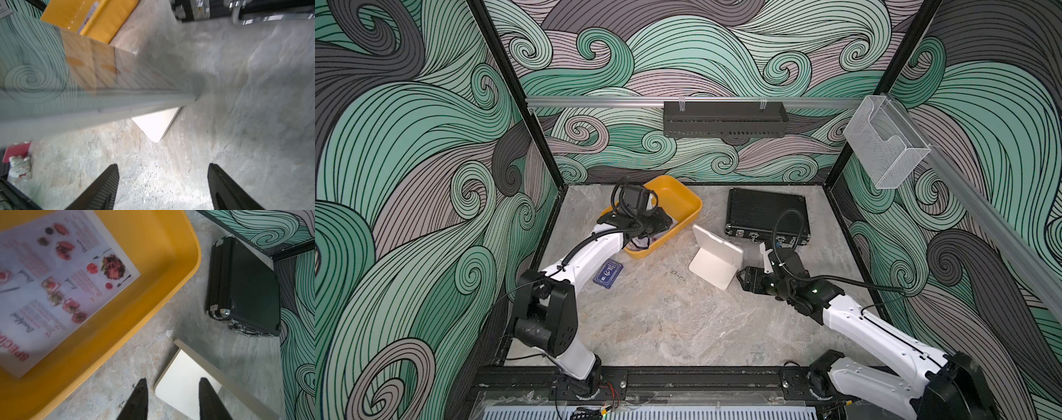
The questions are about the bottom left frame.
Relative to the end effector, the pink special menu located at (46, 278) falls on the left.
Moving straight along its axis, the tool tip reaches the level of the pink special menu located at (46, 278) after 12.8 centimeters.
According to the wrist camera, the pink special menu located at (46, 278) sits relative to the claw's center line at 2.7 centimeters up.
